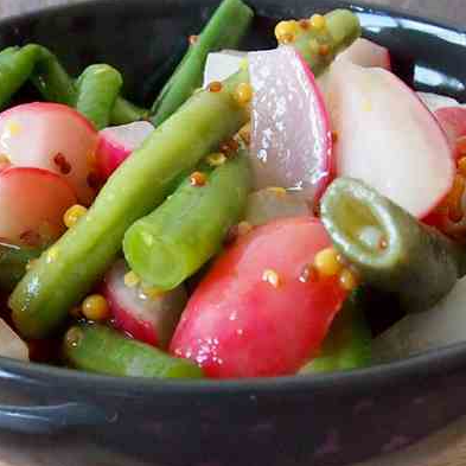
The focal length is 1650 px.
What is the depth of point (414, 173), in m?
0.252
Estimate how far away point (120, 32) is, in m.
0.324
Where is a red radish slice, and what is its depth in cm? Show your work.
Location: (261, 305)
Opposite edges: (202, 366), (327, 236)
Span in pixels = √((327 − 202)² + (366 − 236)²) = 180 px
Real span ≈ 2.6 cm
Depth = focal length × real span / span in pixels = 1650 × 2.6 / 180 = 23.8 cm
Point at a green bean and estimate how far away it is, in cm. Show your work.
Location: (128, 203)
Opposite edges: (14, 321), (346, 13)
Span in pixels = √((346 − 14)² + (321 − 13)²) = 453 px
Real span ≈ 7.0 cm
Depth = focal length × real span / span in pixels = 1650 × 7.0 / 453 = 25.5 cm
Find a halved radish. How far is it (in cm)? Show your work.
Location: (388, 138)
Opposite edges: (333, 64), (436, 204)
Span in pixels = √((436 − 333)² + (204 − 64)²) = 174 px
Real span ≈ 2.7 cm
Depth = focal length × real span / span in pixels = 1650 × 2.7 / 174 = 25.6 cm
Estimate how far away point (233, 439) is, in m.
0.212
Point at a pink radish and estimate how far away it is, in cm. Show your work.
Location: (288, 125)
Opposite edges: (274, 50), (306, 200)
Span in pixels = √((306 − 274)² + (200 − 50)²) = 153 px
Real span ≈ 2.5 cm
Depth = focal length × real span / span in pixels = 1650 × 2.5 / 153 = 27.0 cm
